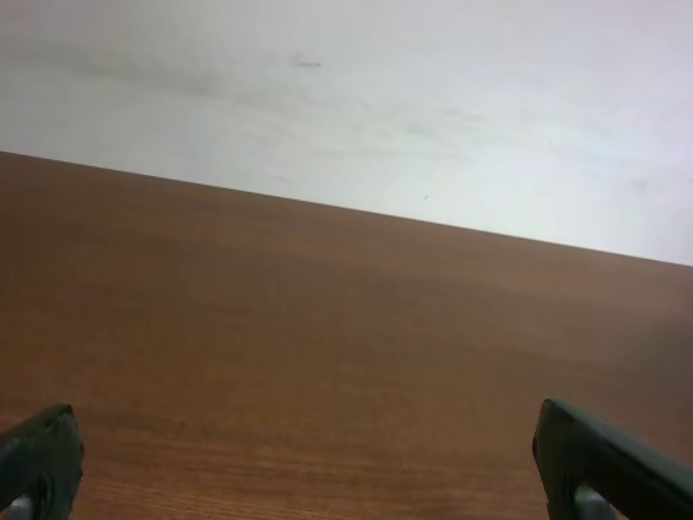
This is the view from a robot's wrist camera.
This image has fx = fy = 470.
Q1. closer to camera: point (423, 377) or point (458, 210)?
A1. Point (423, 377)

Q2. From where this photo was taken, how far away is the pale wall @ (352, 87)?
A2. About 564 millimeters

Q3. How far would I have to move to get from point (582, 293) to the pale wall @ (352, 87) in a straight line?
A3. About 360 millimeters

